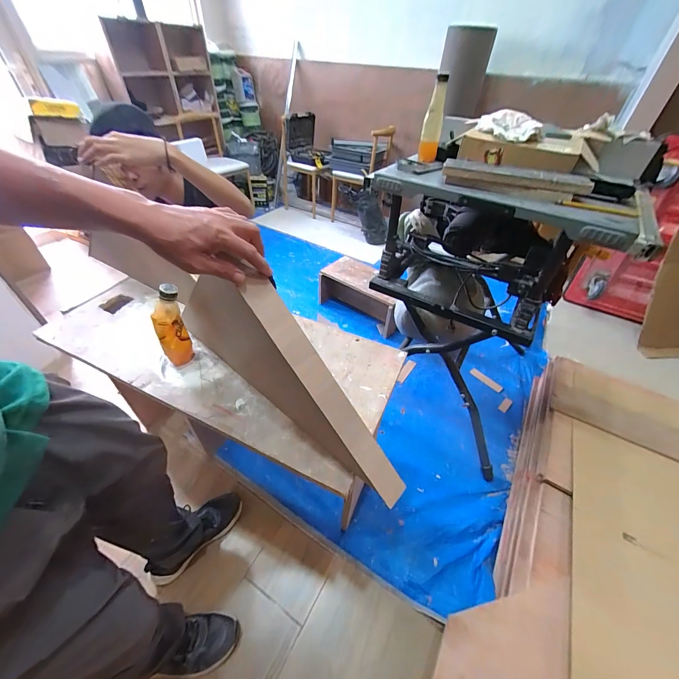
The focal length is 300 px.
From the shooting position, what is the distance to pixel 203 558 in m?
0.869

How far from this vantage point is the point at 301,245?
2.225 m

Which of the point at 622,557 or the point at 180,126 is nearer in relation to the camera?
the point at 622,557

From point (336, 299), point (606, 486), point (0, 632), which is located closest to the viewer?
point (0, 632)

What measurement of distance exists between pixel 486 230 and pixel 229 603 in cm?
128.9

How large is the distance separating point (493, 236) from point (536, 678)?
1.070 meters

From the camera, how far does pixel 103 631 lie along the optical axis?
0.390m

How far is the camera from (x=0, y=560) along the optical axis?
290mm

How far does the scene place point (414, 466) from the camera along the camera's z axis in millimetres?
1097

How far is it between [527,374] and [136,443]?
5.035ft

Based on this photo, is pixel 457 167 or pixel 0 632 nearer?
pixel 0 632

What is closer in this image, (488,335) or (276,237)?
(488,335)

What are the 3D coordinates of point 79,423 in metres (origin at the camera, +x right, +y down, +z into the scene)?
(-0.377, 0.123, 0.434)

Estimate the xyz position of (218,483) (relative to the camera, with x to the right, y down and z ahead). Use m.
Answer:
(-0.409, 0.489, 1.013)

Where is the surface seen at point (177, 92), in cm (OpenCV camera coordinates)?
(-114.8, -175.5, 212.5)

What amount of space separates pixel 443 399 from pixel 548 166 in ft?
2.942

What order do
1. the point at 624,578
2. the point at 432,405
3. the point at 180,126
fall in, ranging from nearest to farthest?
the point at 624,578 → the point at 432,405 → the point at 180,126

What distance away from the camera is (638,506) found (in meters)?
0.837

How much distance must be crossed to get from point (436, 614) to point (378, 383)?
2.232 ft

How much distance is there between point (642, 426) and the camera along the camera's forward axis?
3.370 ft

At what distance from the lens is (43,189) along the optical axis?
0.906 feet

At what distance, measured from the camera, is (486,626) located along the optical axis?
65.5 cm

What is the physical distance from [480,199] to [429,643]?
107.6 cm
